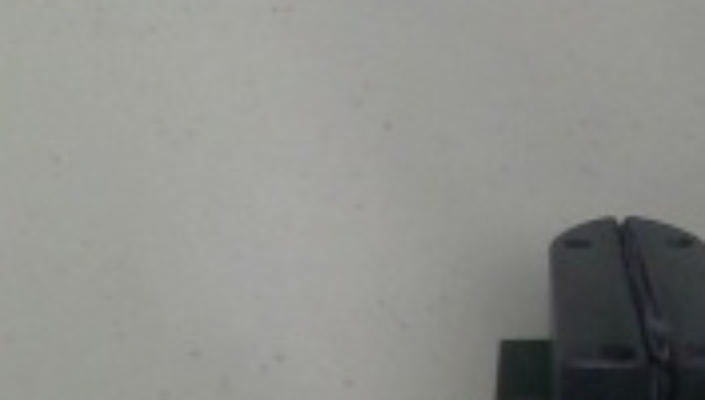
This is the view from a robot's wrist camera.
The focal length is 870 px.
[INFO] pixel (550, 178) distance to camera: 4.6 inches.
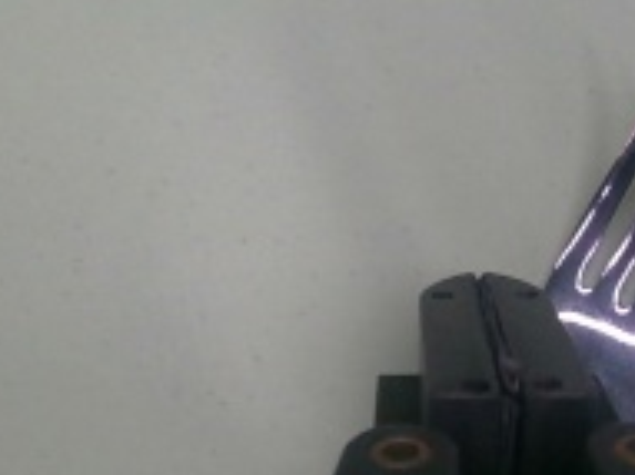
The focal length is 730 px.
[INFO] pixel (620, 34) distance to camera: 4.9 inches.
